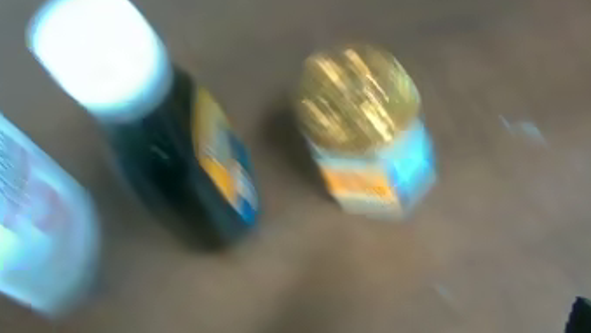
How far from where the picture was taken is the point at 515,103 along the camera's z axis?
23.6cm

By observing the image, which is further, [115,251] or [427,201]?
[115,251]

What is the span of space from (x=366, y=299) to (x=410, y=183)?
0.045m

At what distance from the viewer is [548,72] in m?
0.240

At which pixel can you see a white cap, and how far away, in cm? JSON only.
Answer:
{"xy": [100, 49], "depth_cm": 14.8}

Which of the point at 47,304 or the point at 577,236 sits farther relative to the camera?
the point at 47,304

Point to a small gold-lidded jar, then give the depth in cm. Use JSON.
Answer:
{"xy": [365, 129], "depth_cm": 18.6}

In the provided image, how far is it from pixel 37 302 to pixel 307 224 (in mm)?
113

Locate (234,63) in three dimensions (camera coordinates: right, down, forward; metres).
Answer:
(-0.032, -0.053, 0.288)

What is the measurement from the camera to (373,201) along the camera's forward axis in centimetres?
21.4

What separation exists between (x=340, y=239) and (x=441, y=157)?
0.053 metres

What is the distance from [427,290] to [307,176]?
68 mm

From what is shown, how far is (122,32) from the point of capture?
14.9 centimetres

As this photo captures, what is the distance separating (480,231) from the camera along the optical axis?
0.699 feet

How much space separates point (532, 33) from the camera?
0.825 feet

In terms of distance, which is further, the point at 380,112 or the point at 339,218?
the point at 339,218

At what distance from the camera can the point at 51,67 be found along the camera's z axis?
152mm

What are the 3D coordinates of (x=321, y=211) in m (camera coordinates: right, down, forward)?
(0.010, 0.018, 0.233)

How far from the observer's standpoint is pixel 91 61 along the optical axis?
0.146 metres
